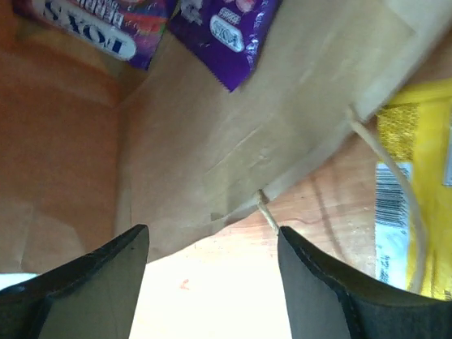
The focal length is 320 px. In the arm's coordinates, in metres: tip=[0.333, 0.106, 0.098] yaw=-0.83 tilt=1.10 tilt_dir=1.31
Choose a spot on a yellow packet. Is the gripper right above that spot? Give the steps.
Yellow packet: pixel (432, 126)
Spot straight below the gripper: (310, 221)
Error right in the picture ≈ 0.074 m
Error up in the picture ≈ 0.050 m
Picture right, in the arm's axes = (cos(yaw), sin(yaw)) = (cos(-0.83), sin(-0.83)) = (0.675, -0.738)
Picture up, in the arm's axes = (-sin(yaw), cos(yaw)) = (0.738, 0.675)
Move = error right · picture right + error up · picture up = 0.074 · (0.675, -0.738) + 0.050 · (0.738, 0.675) = (0.087, -0.021) m
New position = tip + move = (0.333, 0.106) + (0.087, -0.021) = (0.420, 0.085) m
Length of the move = √(0.087² + (-0.021)²) = 0.089 m
Lined up (within 0.02 m)? 0.089 ≥ 0.02, so no
